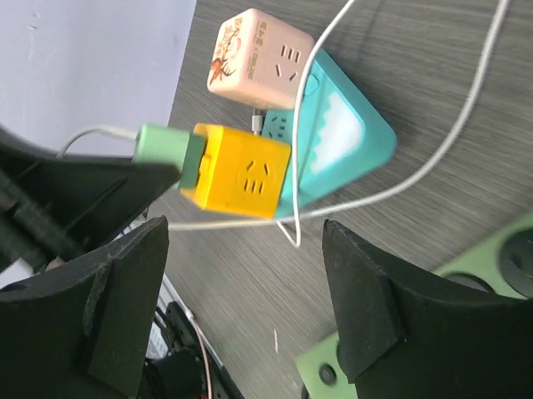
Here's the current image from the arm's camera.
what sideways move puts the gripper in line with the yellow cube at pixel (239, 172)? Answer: My estimate is 0.2 inches left.
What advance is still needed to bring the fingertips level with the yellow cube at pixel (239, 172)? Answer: The yellow cube at pixel (239, 172): 3.2 inches.
